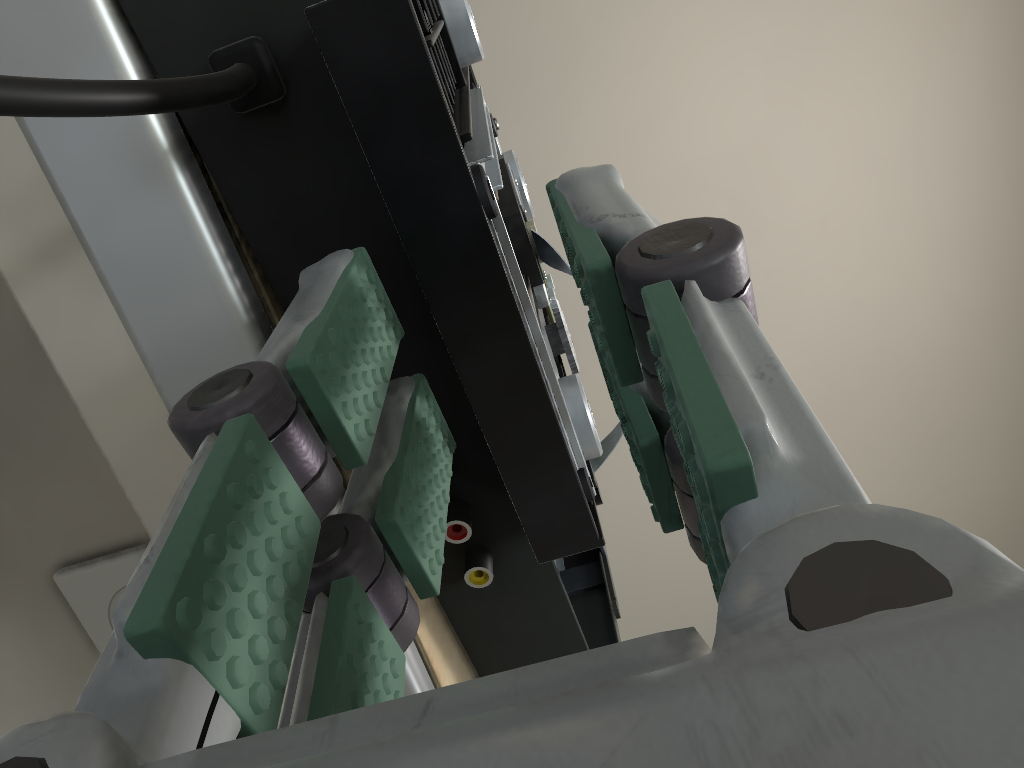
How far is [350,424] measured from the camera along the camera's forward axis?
0.103 m

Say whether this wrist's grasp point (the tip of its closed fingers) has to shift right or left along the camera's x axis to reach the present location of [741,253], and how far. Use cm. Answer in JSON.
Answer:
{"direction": "right", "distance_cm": 3.0}

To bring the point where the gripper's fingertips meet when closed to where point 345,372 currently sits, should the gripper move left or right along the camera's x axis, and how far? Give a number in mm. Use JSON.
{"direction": "left", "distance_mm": 23}

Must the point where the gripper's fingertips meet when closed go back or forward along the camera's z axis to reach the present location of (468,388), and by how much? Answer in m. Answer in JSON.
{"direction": "forward", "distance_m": 0.021}

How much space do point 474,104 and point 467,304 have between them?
8.5cm

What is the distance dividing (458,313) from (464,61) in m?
0.105

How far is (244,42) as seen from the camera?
13.3 cm

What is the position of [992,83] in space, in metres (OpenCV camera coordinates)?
(1.265, -0.791, 1.822)

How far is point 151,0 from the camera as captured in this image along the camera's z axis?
13.3 cm

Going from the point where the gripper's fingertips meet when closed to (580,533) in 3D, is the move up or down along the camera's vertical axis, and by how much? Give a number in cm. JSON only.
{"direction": "down", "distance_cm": 4.1}

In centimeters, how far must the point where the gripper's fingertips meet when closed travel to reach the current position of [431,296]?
2.2

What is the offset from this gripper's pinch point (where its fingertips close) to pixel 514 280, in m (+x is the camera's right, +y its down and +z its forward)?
(0.003, -0.018, 0.016)

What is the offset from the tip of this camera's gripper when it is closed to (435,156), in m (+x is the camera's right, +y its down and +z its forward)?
(-0.011, -0.038, -0.004)

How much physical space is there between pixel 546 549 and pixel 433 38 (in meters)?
0.118

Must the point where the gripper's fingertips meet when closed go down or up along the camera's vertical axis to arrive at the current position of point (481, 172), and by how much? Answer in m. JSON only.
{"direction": "up", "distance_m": 0.036}

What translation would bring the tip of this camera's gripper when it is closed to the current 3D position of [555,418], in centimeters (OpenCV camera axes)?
(1.2, 1.1, 2.6)

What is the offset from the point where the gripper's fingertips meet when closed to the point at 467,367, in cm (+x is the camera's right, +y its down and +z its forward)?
(-0.7, 0.0, 1.8)

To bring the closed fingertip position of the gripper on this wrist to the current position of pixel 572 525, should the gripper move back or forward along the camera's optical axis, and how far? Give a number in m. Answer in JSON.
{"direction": "forward", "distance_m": 0.042}

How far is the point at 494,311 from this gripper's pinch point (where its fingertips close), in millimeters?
17

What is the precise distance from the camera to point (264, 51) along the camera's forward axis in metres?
0.135
